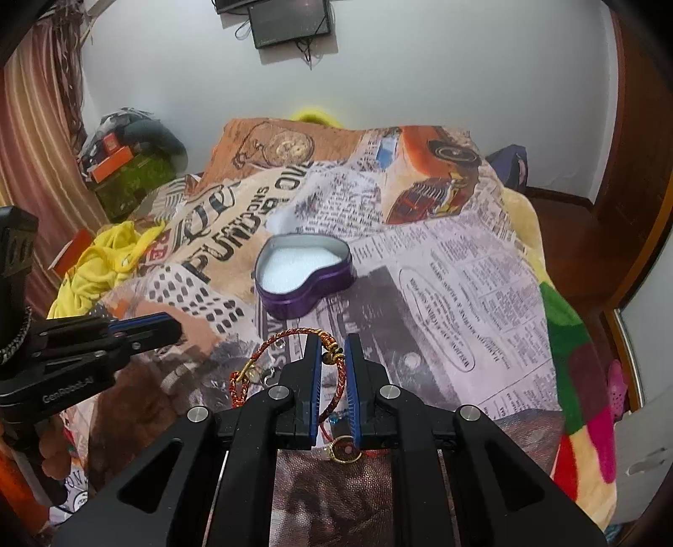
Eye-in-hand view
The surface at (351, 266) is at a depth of 0.257 metres.
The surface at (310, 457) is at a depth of 0.138 metres.
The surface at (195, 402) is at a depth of 0.161 metres.
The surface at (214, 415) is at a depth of 0.068 metres.
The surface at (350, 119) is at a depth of 1.235 metres.
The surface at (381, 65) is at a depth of 0.972 metres.
